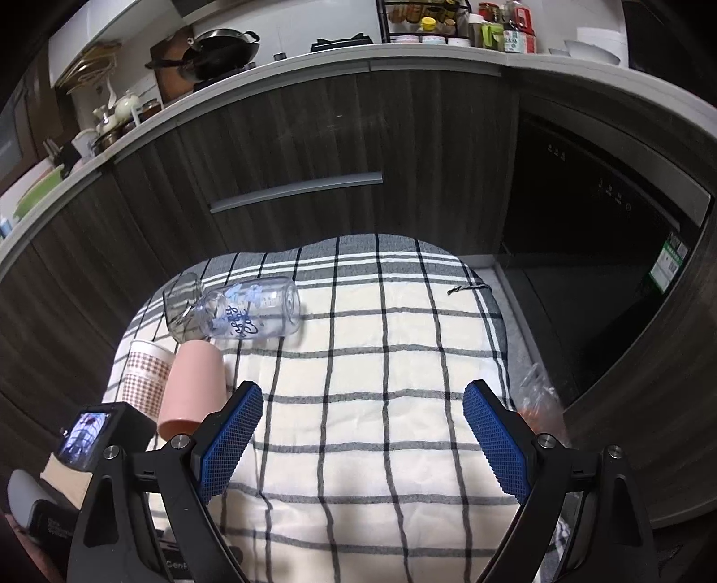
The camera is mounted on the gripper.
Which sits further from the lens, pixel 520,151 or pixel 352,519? Pixel 520,151
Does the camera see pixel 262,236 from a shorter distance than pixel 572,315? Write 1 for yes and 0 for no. 0
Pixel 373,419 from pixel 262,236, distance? 82.7 centimetres
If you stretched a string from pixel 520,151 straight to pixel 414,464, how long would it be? 78.8 centimetres
